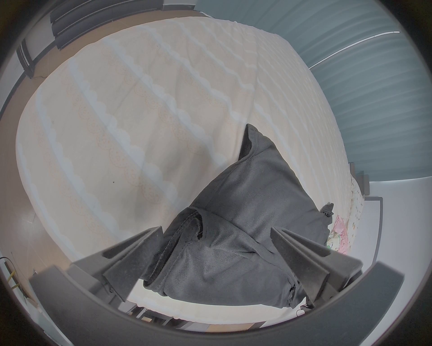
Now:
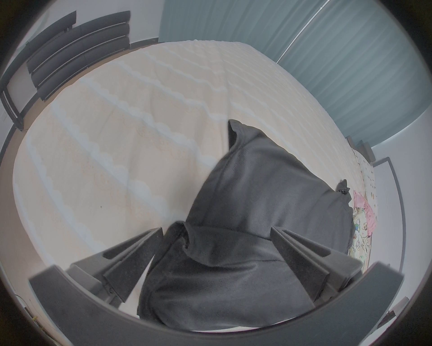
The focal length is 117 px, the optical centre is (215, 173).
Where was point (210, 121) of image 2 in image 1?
[230, 120]
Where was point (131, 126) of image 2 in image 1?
[152, 107]
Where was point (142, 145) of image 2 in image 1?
[161, 130]
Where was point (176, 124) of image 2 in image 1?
[197, 115]
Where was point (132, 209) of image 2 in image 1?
[143, 190]
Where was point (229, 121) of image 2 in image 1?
[248, 125]
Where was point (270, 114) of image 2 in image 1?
[286, 125]
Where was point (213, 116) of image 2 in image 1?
[234, 114]
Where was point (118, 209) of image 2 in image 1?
[130, 188]
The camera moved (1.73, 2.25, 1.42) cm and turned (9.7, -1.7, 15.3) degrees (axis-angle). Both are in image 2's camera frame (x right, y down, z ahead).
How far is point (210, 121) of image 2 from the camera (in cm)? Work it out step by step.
In image 1: (230, 120)
Lens distortion: small
Without the rotation = (230, 120) rotated by (-9.7, 1.7, -15.3) degrees = (221, 140)
Parallax in y = 140 − 121 = 19 px
Pixels from centre = 140 − 173 = -33 px
Depth = (focal length × move down − pixels from centre × move ahead) / parallax = (117 × 2.25 − (-33) × 1.42) / 19 = (263.25 − (-46.86)) / 19 = 310.11 / 19 = 16.3 cm
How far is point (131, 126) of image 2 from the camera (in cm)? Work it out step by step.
In image 1: (152, 107)
Lens distortion: too large to triangulate
Depth ≈ 12.7 cm
